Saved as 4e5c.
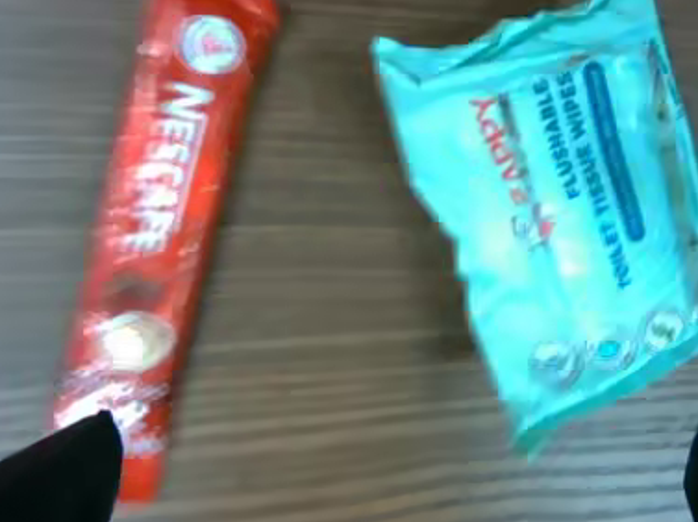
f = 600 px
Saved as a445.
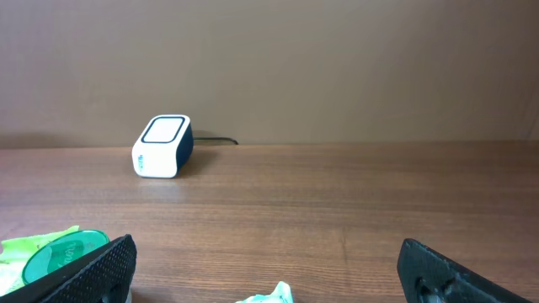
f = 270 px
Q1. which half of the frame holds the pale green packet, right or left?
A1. left

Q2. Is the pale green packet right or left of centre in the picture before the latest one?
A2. right

